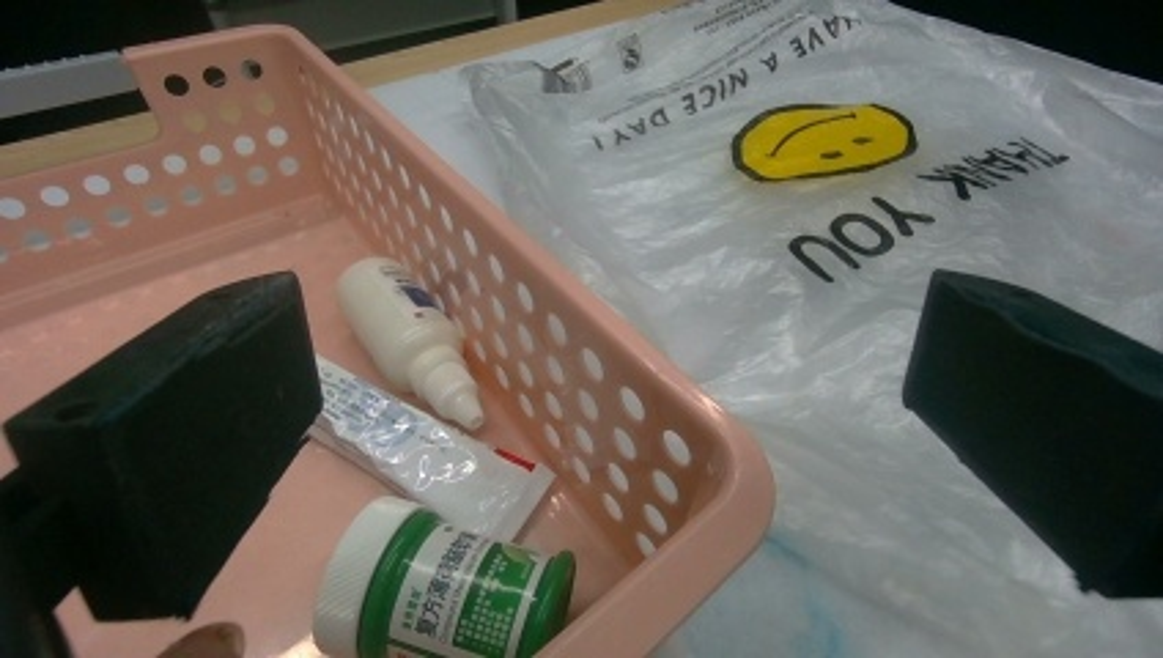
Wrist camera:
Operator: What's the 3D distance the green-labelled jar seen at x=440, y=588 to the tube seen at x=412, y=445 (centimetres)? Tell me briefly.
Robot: Roughly 6.3 centimetres.
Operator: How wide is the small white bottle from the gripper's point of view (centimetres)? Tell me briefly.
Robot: I'd say 3.0 centimetres.
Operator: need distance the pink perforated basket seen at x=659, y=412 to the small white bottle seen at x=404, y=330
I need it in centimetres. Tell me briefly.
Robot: Around 11.1 centimetres, point to point.
